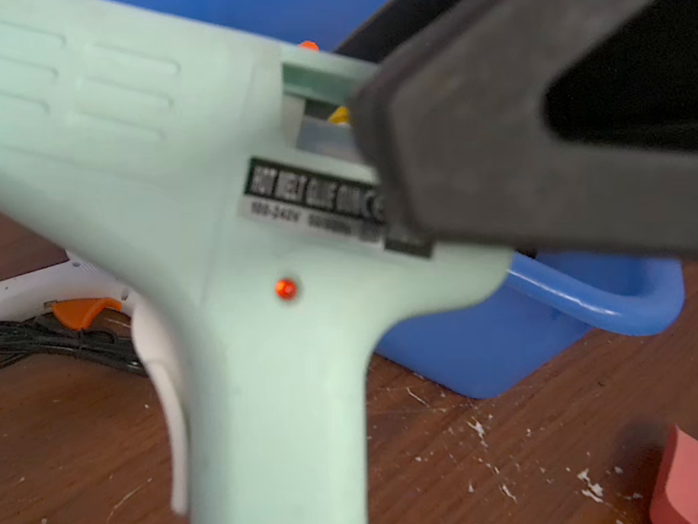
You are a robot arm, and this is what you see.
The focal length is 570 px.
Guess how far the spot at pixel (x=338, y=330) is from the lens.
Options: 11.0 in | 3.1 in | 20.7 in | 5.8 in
3.1 in
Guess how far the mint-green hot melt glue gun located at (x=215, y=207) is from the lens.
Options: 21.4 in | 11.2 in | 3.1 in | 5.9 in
3.1 in
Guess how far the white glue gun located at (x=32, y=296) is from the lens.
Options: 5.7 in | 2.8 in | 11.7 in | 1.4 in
11.7 in
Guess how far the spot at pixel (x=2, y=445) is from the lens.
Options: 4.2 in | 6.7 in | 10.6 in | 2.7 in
10.6 in
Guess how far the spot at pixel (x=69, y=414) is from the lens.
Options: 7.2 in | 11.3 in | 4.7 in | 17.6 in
11.3 in
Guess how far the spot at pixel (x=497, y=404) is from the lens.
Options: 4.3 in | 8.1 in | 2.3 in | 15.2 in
15.2 in
